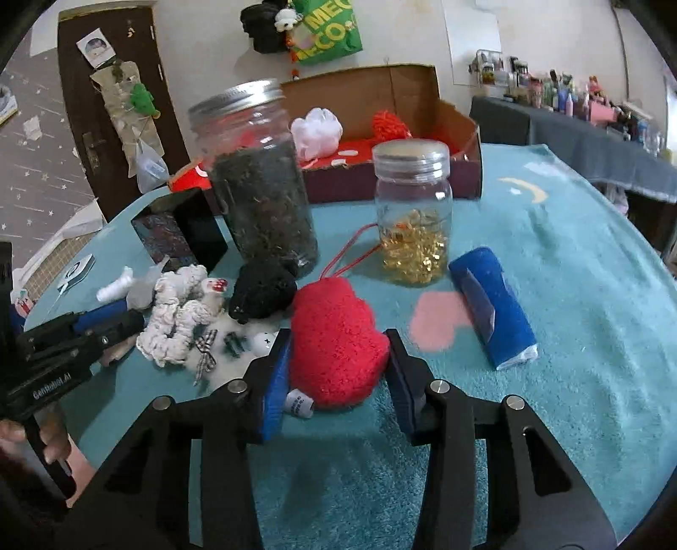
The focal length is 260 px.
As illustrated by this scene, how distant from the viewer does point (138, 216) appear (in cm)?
17.6

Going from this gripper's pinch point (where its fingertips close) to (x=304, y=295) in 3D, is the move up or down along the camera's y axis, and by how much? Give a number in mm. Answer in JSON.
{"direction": "up", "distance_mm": 24}

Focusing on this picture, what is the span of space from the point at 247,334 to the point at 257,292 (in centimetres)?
2.4

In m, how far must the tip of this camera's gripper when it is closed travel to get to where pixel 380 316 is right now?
0.027

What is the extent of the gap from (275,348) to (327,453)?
0.049 metres

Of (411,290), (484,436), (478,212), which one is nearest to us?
(484,436)

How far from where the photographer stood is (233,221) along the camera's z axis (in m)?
0.147

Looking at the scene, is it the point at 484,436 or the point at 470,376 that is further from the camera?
the point at 470,376

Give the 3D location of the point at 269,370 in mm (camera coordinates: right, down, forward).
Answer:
(-23, 35, 85)

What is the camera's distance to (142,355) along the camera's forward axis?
0.140 meters

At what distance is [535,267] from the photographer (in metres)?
0.140

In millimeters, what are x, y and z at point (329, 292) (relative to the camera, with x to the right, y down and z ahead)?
(-3, 10, 121)

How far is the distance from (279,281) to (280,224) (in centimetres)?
3.7

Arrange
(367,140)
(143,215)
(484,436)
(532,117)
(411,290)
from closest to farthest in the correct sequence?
(484,436)
(411,290)
(143,215)
(367,140)
(532,117)

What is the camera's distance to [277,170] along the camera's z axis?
0.135 metres

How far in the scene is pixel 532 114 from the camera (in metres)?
0.511

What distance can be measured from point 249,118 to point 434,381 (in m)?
0.140

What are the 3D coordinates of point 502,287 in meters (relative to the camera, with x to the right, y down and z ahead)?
(0.086, 0.009, 0.115)

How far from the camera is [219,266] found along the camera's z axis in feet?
0.678

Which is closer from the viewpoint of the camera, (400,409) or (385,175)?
(400,409)

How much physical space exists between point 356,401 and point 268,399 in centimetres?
3.8

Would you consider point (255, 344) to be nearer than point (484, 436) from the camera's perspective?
No

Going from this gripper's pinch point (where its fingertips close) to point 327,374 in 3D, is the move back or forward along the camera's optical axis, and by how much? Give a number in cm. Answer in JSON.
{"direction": "back", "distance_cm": 3.7}

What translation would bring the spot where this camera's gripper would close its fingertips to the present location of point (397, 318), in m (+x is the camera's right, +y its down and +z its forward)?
(0.032, -0.011, 0.006)

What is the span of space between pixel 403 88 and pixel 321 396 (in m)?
0.457

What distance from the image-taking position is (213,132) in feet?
0.361

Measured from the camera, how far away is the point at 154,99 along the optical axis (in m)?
1.106
